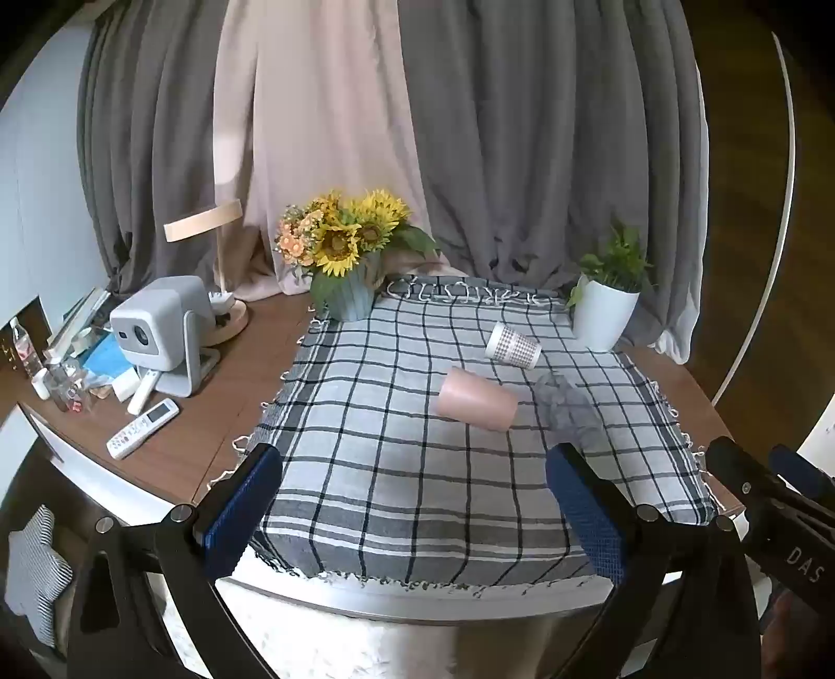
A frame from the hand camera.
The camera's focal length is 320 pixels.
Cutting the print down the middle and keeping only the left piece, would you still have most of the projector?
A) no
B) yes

B

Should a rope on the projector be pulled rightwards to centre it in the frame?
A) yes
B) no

A

